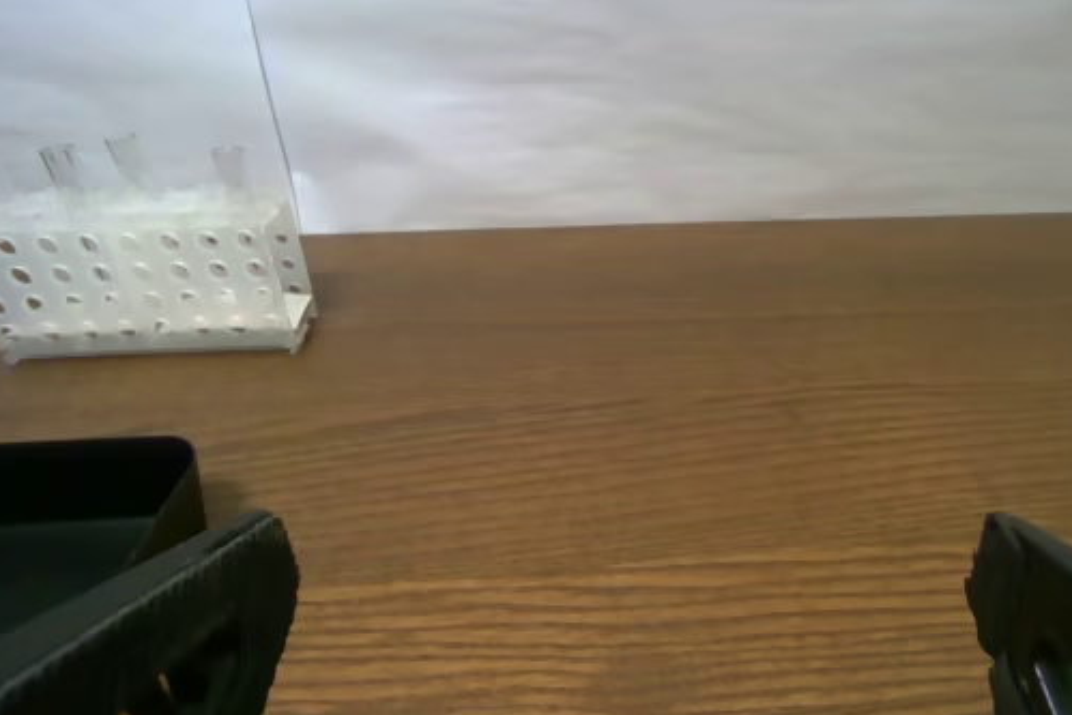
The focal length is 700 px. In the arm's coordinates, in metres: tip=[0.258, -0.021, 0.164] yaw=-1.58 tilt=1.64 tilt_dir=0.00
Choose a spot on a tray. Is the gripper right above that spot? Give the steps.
Tray: pixel (54, 509)
Spot straight below the gripper: below the picture
Offset right in the picture ≈ -0.274 m
Offset up in the picture ≈ 0.145 m
Picture right, in the arm's axes = (cos(yaw), sin(yaw)) = (cos(-1.58), sin(-1.58)) = (-0.009, -1.000)
Picture up, in the arm's axes = (-sin(yaw), cos(yaw)) = (1.000, -0.009)
Move = offset right × picture right + offset up × picture up = -0.274 × (-0.009, -1.000) + 0.145 × (1.000, -0.009) = (0.147, 0.273) m
New position = tip + move = (0.258, -0.021) + (0.147, 0.273) = (0.405, 0.252) m
Distance to move = √(0.147² + 0.273²) = 0.310 m
Lined up (within 0.02 m)? 0.310 ≥ 0.02, so no
